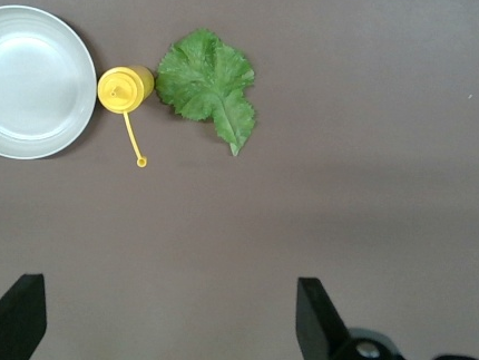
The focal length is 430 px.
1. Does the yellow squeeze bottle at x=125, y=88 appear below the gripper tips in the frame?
No.
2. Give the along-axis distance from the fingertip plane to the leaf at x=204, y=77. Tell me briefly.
Something like 418 mm.
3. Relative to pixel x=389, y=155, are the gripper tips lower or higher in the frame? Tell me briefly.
The gripper tips are lower in the frame.
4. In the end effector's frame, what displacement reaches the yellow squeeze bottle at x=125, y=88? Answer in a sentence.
Travel 64 mm to the left, 69 mm up and 277 mm forward.
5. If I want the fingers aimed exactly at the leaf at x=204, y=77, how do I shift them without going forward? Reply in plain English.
16 mm to the right and 81 mm up, then it's aligned.
